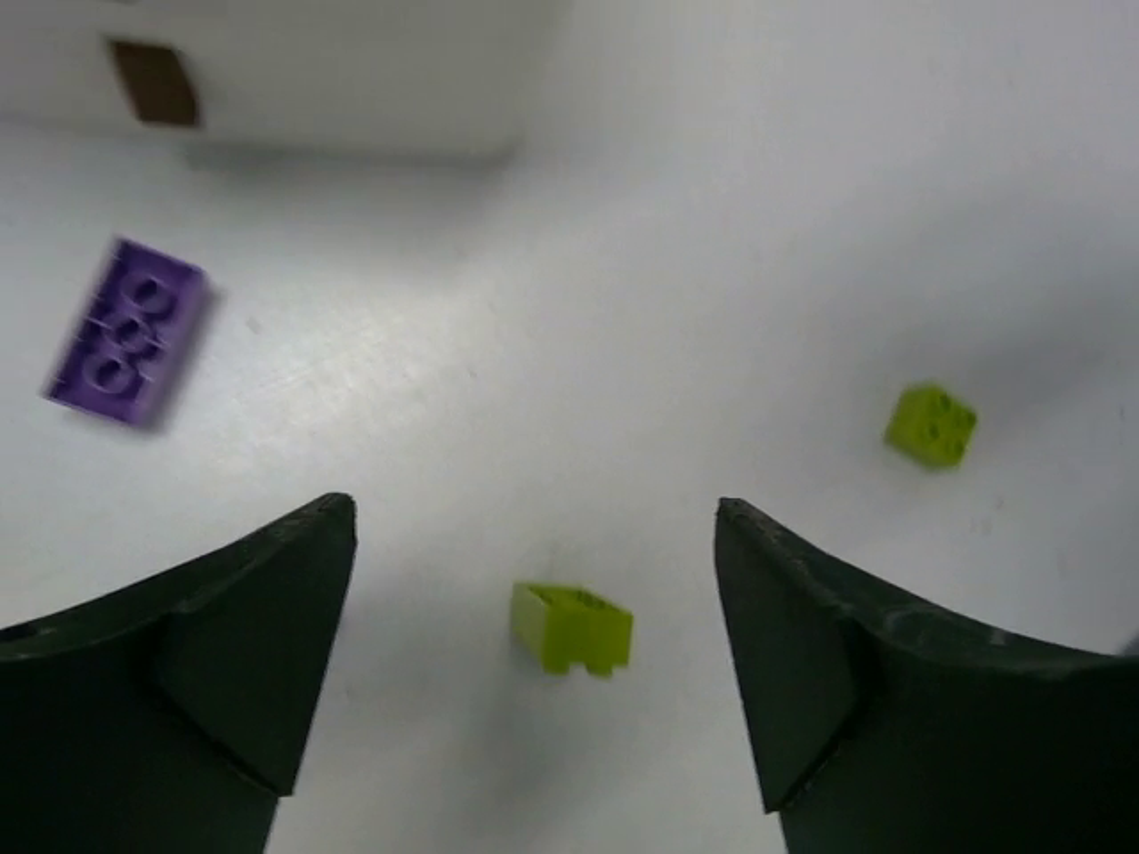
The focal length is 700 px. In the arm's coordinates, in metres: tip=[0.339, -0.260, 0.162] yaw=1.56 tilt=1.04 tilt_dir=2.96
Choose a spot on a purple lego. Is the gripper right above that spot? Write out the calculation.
Purple lego: at (116, 372)
Spot straight below the gripper: (451, 518)
Gap right in the image ≈ -0.126 m
Gap up in the image ≈ 0.053 m
Image right, in the arm's axes = (cos(yaw), sin(yaw)) = (cos(1.56), sin(1.56)) = (0.011, 1.000)
Image up, in the arm's axes = (-sin(yaw), cos(yaw)) = (-1.000, 0.011)
Move = gap right × image right + gap up × image up = -0.126 × (0.011, 1.000) + 0.053 × (-1.000, 0.011) = (-0.054, -0.125) m
New position = tip + move = (0.339, -0.260) + (-0.054, -0.125) = (0.285, -0.385) m
Distance to move = √((-0.054)² + (-0.125)²) = 0.136 m
Lined up (within 0.02 m)? 0.136 ≥ 0.02, so no
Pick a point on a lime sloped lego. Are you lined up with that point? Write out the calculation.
Lime sloped lego: at (931, 426)
Spot straight below the gripper: (451, 518)
Gap right in the image ≈ 0.224 m
Gap up in the image ≈ 0.043 m
Image right, in the arm's axes = (cos(yaw), sin(yaw)) = (cos(1.56), sin(1.56)) = (0.011, 1.000)
Image up, in the arm's axes = (-sin(yaw), cos(yaw)) = (-1.000, 0.011)
Move = gap right × image right + gap up × image up = 0.224 × (0.011, 1.000) + 0.043 × (-1.000, 0.011) = (-0.041, 0.224) m
New position = tip + move = (0.339, -0.260) + (-0.041, 0.224) = (0.298, -0.036) m
Distance to move = √((-0.041)² + 0.224²) = 0.228 m
Lined up (within 0.02 m)? 0.228 ≥ 0.02, so no
